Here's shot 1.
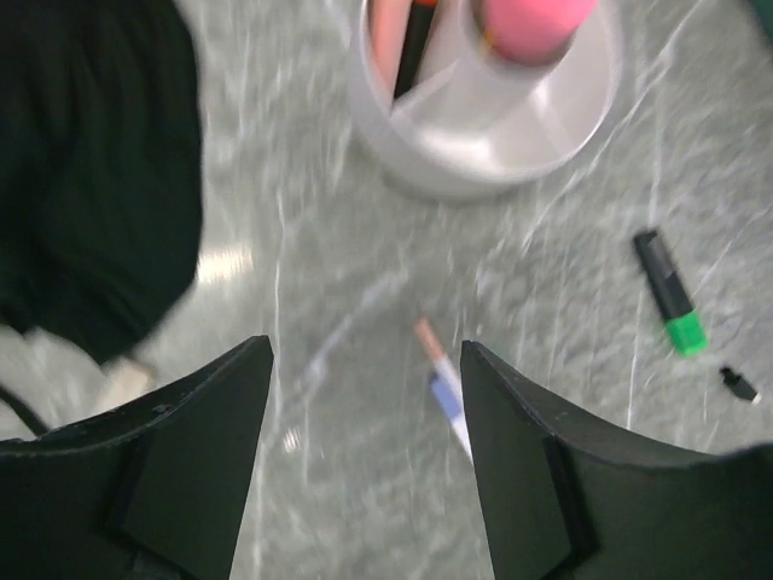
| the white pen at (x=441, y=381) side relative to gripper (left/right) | right |
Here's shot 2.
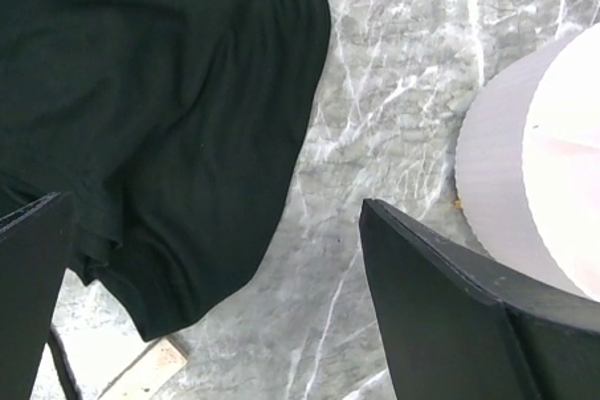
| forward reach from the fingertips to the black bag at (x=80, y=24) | 0.148m |
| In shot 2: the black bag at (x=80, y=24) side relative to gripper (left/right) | left |
